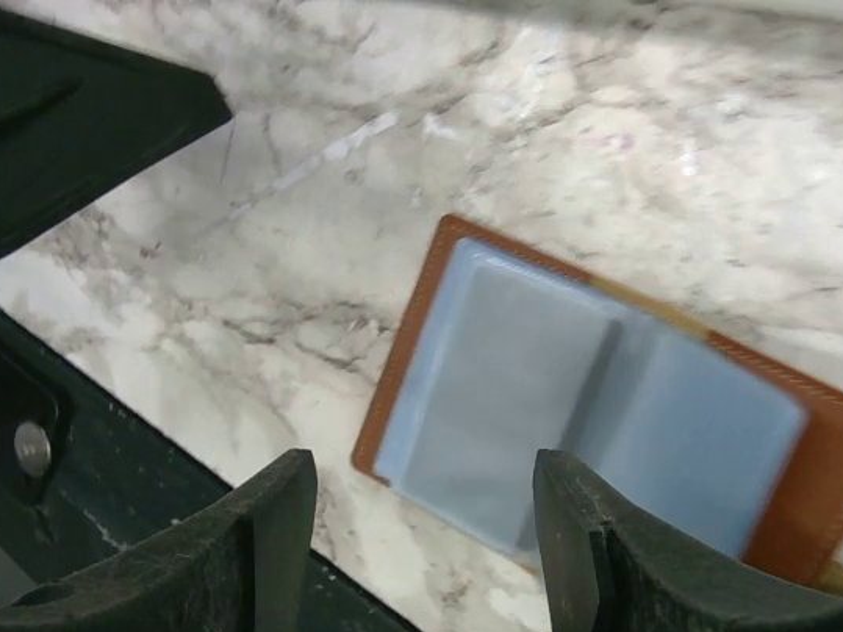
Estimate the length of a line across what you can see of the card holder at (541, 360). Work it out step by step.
Actual size ≈ 15.9 cm
Edges: (393, 346), (842, 536)
Apparent size = √((842 - 393)² + (536 - 346)²) = 488 px
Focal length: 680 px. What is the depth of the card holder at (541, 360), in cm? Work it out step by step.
Distance from the camera = focal length × actual size / apparent size = 680 × 15.9 / 488 = 22.2 cm
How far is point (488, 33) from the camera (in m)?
0.230
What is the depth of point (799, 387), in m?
0.192
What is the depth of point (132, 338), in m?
0.326
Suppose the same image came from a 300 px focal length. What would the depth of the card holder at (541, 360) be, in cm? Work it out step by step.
Distance from the camera = focal length × actual size / apparent size = 300 × 15.9 / 488 = 9.8 cm
